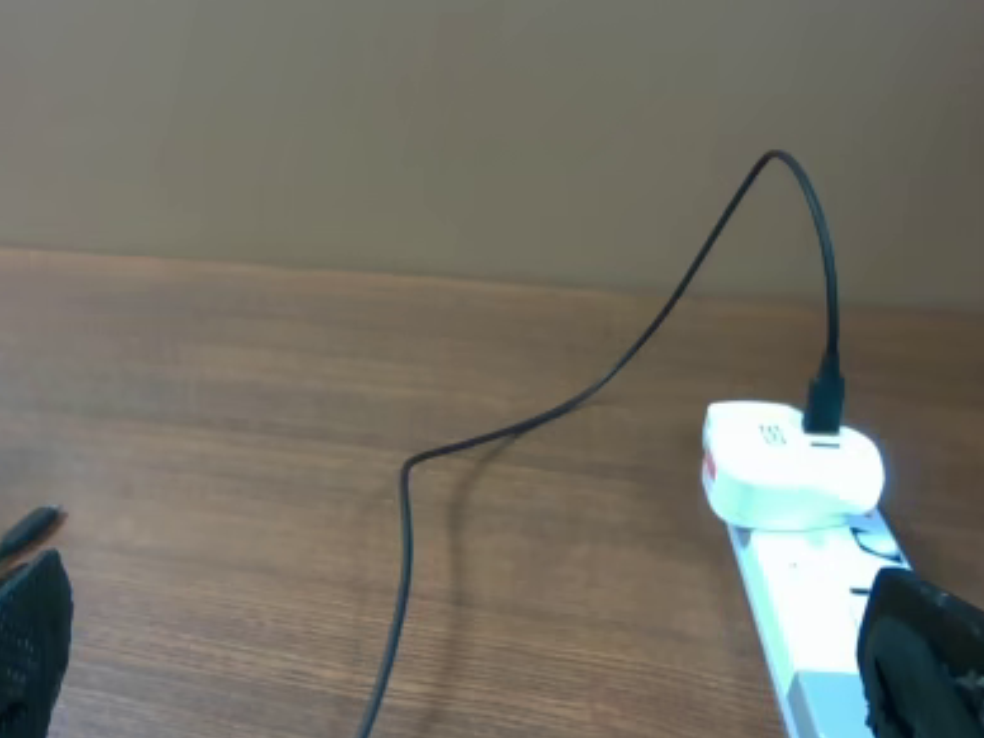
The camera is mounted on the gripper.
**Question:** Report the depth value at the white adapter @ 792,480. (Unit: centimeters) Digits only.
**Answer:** 33.0

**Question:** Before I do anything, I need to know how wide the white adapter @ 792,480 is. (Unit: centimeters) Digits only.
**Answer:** 7.0

